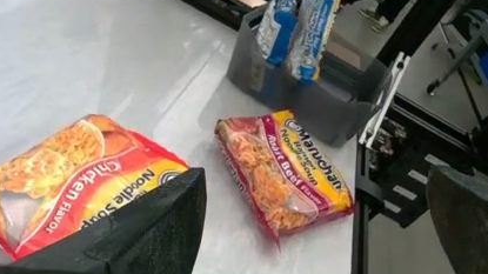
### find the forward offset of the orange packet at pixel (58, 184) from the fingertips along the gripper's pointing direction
about 12.6 centimetres

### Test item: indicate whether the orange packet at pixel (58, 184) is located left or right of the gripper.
left

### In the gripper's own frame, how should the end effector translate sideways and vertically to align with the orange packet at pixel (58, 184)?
left by 16.1 centimetres / down by 7.0 centimetres

